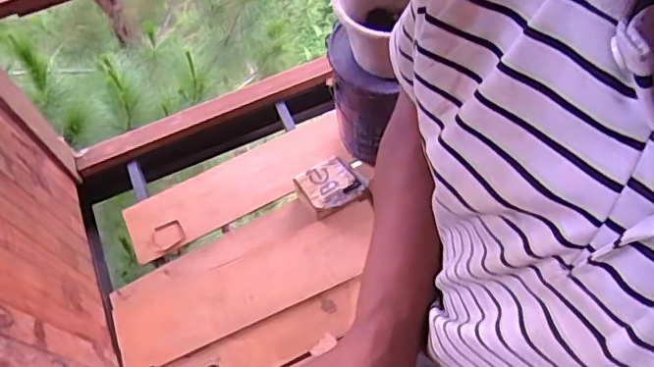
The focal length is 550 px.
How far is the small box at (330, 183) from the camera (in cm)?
159.2
